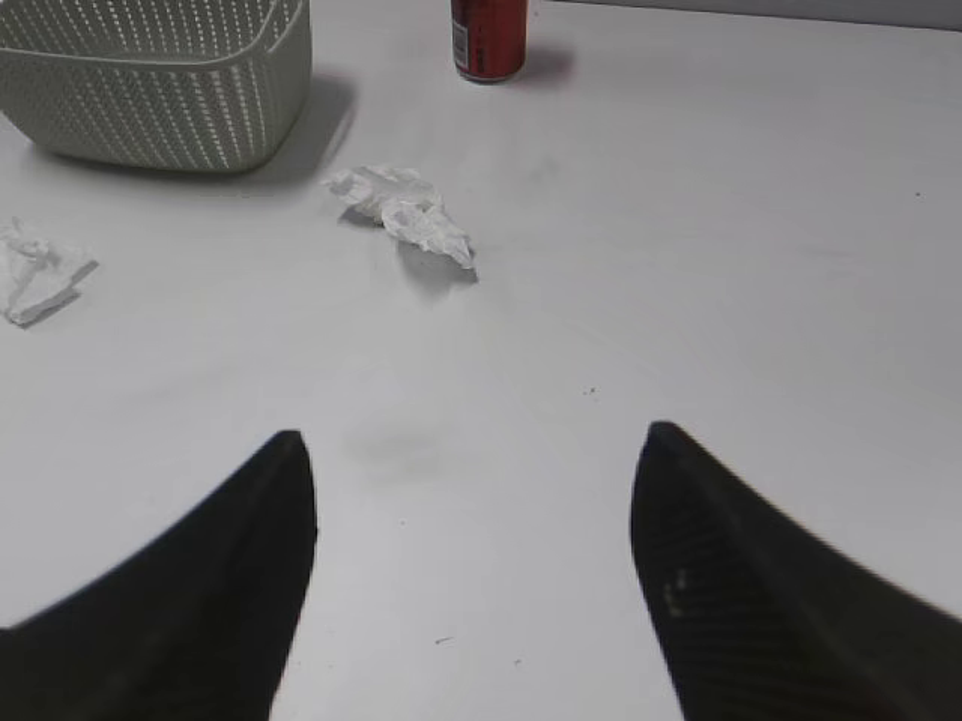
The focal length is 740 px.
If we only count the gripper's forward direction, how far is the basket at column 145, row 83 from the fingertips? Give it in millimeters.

About 343 millimeters.

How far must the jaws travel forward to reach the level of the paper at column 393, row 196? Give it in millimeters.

Around 367 millimeters to go.

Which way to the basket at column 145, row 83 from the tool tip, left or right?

Confirmed: left.

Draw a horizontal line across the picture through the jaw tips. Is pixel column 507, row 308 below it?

No.

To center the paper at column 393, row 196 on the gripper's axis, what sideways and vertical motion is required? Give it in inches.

The sideways and vertical offset from the gripper's axis to the paper at column 393, row 196 is 1.8 inches to the left and 1.6 inches down.

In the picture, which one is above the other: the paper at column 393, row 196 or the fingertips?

The paper at column 393, row 196 appears above the fingertips in the picture.

